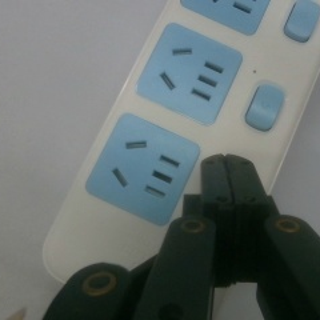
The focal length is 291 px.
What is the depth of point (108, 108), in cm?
14.5
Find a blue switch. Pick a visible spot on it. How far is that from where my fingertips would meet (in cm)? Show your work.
Where the fingertips would meet: at (220, 176), depth ~ 11.2 cm
Blue switch: at (263, 105), depth ~ 10.9 cm
Forward = object depth - fingertip depth = 10.9 - 11.2 = -0.3 cm
Right of the fingertips ~ 1.6 cm
Down from the fingertips ~ -2.7 cm
Straight-line distance = sqrt(forward**2 + right**2 + down**2) = sqrt((-0.3)**2 + 1.6**2 + (-2.7)**2) = 3.2 cm
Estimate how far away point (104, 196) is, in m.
0.108
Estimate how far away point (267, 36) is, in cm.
11.6
